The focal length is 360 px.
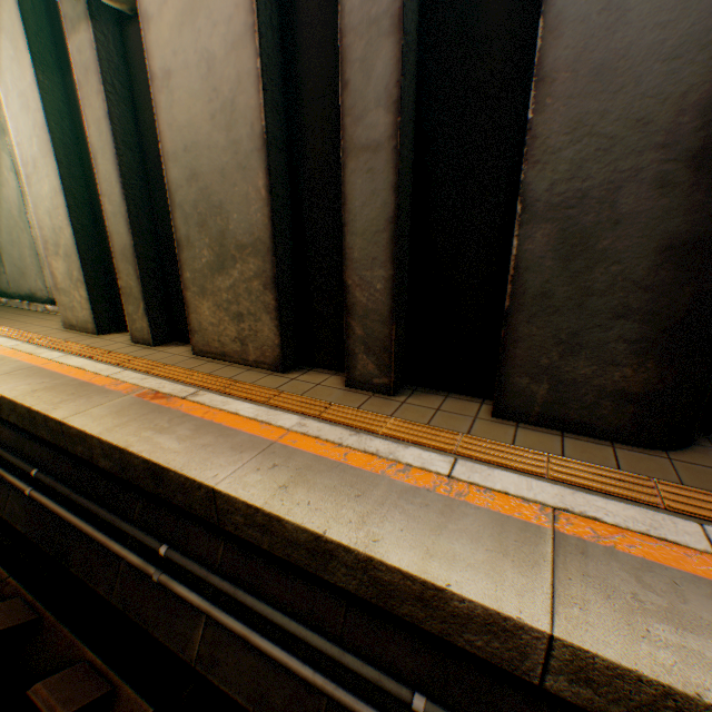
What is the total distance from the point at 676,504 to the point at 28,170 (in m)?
8.95

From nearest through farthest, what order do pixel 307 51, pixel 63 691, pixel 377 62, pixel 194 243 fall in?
pixel 63 691 < pixel 377 62 < pixel 307 51 < pixel 194 243

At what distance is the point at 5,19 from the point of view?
4941 millimetres

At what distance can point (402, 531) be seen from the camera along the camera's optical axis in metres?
2.01

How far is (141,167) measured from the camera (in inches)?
194

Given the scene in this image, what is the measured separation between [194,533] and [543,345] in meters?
3.09

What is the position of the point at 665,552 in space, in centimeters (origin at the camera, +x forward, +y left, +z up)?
(186, -162, -103)

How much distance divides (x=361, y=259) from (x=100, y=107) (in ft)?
13.6

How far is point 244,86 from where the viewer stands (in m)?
3.51

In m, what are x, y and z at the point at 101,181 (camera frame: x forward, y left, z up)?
(4.93, 3.52, 2.41)

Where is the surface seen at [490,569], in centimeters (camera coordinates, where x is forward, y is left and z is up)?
(177, -67, -106)

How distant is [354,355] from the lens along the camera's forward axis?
3762mm

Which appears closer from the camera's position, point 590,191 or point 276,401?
point 590,191

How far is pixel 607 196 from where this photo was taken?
7.97ft

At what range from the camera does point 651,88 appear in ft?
7.18

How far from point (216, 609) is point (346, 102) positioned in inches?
159

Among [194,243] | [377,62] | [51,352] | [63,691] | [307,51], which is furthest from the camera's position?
[51,352]

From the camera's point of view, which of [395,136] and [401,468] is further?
[395,136]

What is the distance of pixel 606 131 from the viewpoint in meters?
2.34

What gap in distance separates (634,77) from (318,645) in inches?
154

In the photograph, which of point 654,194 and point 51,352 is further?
point 51,352

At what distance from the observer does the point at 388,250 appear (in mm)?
3264

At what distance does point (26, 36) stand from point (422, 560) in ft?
25.7
